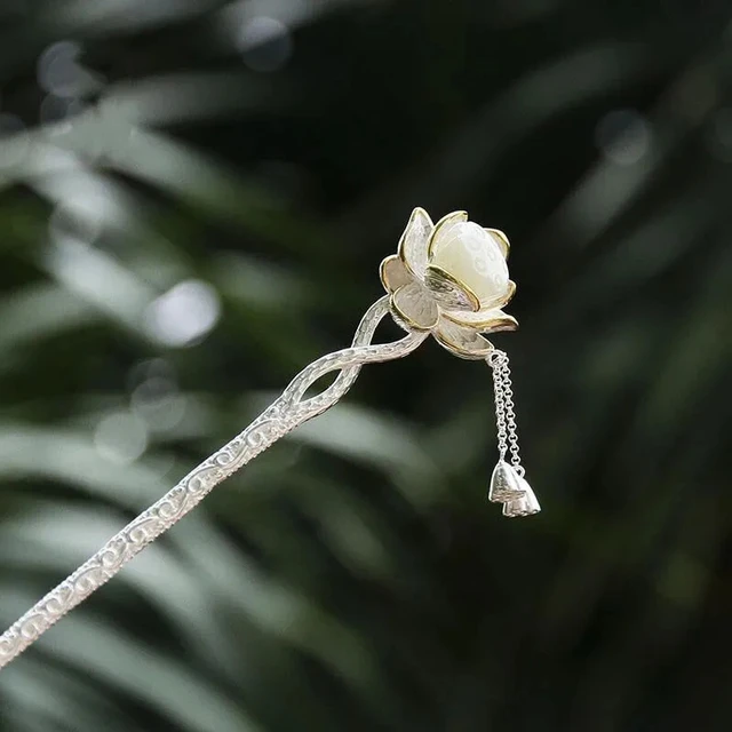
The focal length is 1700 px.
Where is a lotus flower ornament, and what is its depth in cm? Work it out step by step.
Location: (451, 281)
Endpoints: (413, 211), (488, 352)
Size in the image = √((488 − 413)² + (352 − 211)²) = 160 px
Real size ≈ 2.0 cm
Distance from the camera = focal length × real size ÷ size in the image = 1700 × 2.0 ÷ 160 = 21.2 cm
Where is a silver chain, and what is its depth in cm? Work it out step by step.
Location: (504, 408)
Endpoints: (496, 349), (522, 476)
Size in the image = √((522 − 496)² + (476 − 349)²) = 130 px
Real size ≈ 1.6 cm
Distance from the camera = focal length × real size ÷ size in the image = 1700 × 1.6 ÷ 130 = 20.9 cm
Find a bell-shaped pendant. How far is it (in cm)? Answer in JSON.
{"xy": [523, 501], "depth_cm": 22.1}
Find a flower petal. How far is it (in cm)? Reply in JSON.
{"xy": [483, 320], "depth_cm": 20.6}
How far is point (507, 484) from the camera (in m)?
0.221
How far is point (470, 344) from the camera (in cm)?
20.9
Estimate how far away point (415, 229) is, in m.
0.210
